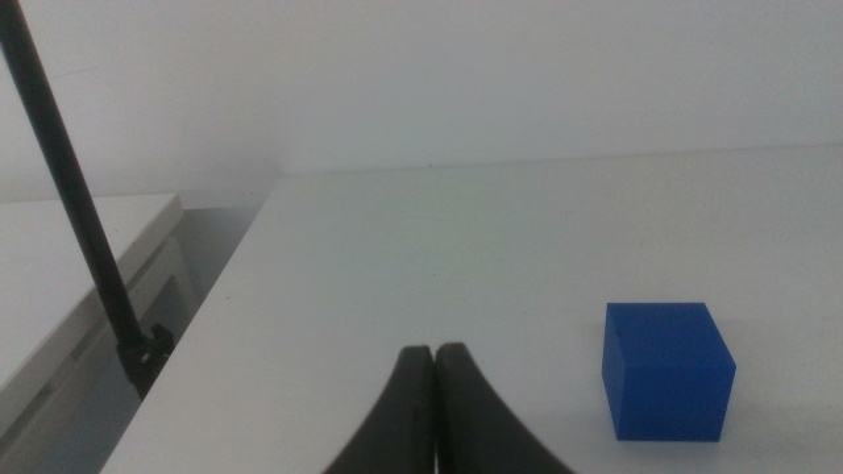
Forward gap along the gripper's axis between gripper tips and the blue cube? Give it in cm. Just the number.
Answer: 13.9
Along the gripper's pointing direction, how far is the fingertip plane from the thin black pole? Give it in cm. Just the number.
Answer: 28.8
What lateral offset do the fingertips have to make up to be aligned with the thin black pole? Give it in cm. Just the number. Count left as positive.
Answer: +23.7
